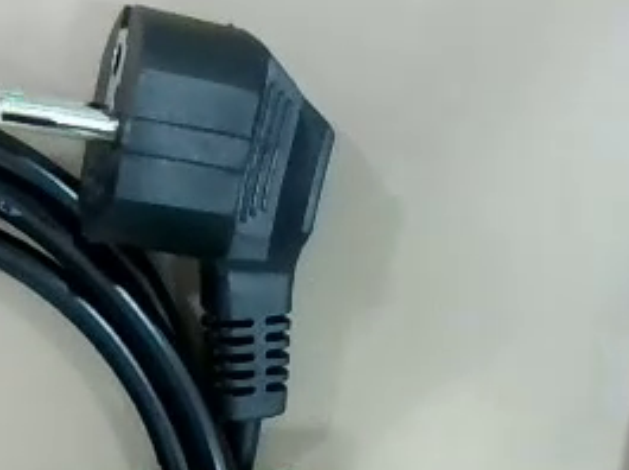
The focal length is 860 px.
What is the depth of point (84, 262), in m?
0.142
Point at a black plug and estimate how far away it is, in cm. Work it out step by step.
Location: (205, 162)
Edge pixels: (142, 248), (316, 112)
Size in pixels = sqrt((316 - 142)^2 + (248 - 112)^2) = 221 px
Actual size: about 3.3 cm
Depth = focal length * actual size / size in pixels = 860 * 3.3 / 221 = 12.8 cm
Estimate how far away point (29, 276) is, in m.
0.145
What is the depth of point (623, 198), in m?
0.145
